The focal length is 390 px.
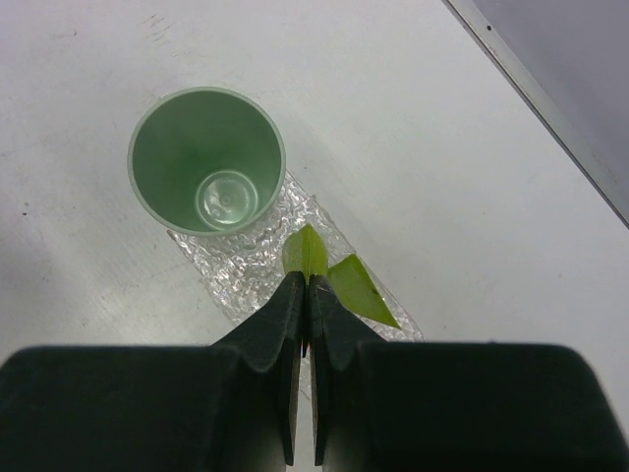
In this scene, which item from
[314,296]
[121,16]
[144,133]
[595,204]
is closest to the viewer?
[314,296]

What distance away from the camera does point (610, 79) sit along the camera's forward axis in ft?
1.16

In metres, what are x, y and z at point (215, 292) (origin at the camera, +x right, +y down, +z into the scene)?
(-0.085, 0.051, 0.340)

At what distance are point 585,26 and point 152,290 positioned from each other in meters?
0.45

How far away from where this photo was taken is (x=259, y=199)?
1.115 ft

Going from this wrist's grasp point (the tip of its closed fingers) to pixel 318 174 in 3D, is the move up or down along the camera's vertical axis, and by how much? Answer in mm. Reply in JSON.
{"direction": "up", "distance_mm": 74}

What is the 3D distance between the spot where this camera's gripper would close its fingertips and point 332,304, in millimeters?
42

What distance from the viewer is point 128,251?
13.15 inches

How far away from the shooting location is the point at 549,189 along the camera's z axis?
15.22 inches

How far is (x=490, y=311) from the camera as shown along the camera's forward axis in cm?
36.8

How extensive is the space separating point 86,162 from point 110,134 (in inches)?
1.27

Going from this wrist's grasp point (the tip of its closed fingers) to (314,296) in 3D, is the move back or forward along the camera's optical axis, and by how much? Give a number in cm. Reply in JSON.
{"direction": "back", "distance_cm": 3.2}

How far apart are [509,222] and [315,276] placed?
0.31 meters

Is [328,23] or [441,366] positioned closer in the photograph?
[441,366]

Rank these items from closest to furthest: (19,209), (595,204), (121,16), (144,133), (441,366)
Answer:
(441,366)
(144,133)
(19,209)
(121,16)
(595,204)

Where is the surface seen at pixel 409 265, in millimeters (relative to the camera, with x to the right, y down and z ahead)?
(91, 28, 362)

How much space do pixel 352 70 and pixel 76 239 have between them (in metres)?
0.29

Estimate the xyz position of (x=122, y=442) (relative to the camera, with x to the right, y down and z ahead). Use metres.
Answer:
(-0.014, 0.016, 0.029)

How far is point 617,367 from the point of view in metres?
0.38

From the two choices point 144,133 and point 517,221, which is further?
point 517,221

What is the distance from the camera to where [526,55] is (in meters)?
0.40

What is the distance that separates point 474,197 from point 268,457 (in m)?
0.36

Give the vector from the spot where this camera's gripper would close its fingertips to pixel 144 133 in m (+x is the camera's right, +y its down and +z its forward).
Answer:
(-0.093, -0.076, 0.070)

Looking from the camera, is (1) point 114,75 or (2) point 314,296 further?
(1) point 114,75

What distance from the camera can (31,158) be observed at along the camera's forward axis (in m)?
0.33

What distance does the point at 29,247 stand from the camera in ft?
1.06

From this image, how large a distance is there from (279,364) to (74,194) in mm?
337
